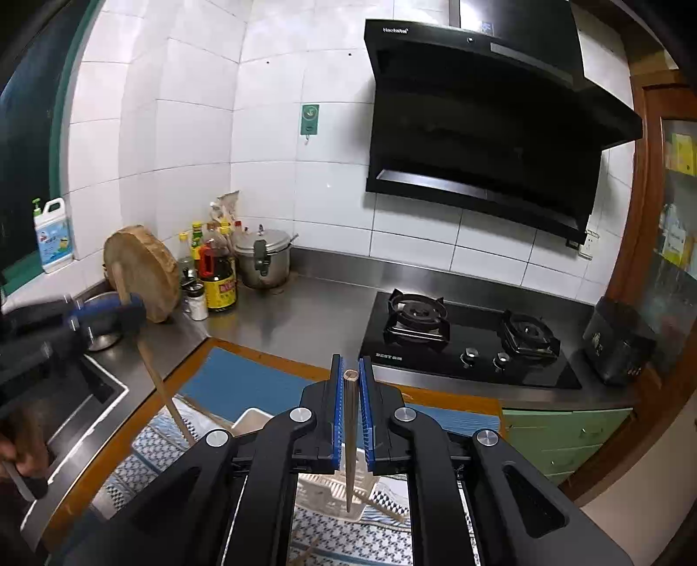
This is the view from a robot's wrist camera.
<question>How much farther from the camera is the steel worktop seen at (313, 313) than the basket seen at (252, 420) (centimeters)? Digits only.</question>
<answer>54.8</answer>
<question>Estimate the camera's range to the spot at (239, 394). [centimeters] Digits only.</question>
<answer>51.2</answer>
<question>Can you tell how far the patterned mat seen at (143, 457) is from the camera (centimeters)? Digits only.</question>
<answer>32.0</answer>
<question>From the camera's point of view, is the spot at (300, 101) more than 200 cm away? (Y/N)</question>
<answer>N</answer>
<question>Where along the depth axis is the spot at (462, 347), counting from the camera (centimeters)? Digits only.</question>
<answer>76.8</answer>
<question>Camera-to-spot at (471, 162) range (centimeters)? Digits only.</question>
<answer>74.4</answer>
